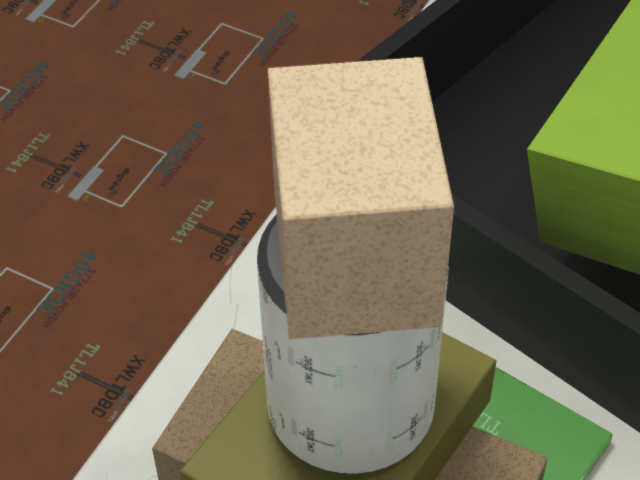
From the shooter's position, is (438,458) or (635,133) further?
(635,133)

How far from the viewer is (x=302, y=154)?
17.75 inches

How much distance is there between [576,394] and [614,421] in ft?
0.08

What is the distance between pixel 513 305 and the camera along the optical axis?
2.376ft

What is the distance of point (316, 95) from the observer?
46.9cm

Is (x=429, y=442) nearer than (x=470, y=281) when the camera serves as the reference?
Yes

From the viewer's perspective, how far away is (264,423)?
59.1 centimetres

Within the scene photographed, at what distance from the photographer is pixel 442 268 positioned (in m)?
0.46

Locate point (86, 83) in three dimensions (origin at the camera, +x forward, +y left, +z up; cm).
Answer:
(192.4, 33.6, 22.5)

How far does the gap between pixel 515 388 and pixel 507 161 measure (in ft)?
0.57

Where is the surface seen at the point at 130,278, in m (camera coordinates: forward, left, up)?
(1.694, 0.240, -0.049)

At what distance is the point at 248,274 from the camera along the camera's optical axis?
0.78 metres

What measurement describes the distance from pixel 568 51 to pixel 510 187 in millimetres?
133

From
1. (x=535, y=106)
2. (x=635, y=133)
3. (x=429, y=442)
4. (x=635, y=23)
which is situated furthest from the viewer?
(x=535, y=106)

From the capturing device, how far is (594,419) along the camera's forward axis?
71.8 cm

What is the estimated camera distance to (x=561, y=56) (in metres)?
0.90

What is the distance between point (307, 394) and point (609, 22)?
0.49 meters

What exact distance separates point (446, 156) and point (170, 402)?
241 mm

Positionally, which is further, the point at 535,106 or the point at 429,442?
the point at 535,106

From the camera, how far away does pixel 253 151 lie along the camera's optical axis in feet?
6.02

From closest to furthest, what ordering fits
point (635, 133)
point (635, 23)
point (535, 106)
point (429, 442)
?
point (429, 442)
point (635, 133)
point (635, 23)
point (535, 106)

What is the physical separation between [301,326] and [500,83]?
0.44 meters

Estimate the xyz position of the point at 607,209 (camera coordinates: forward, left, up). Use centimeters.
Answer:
(69.1, -14.9, 1.6)
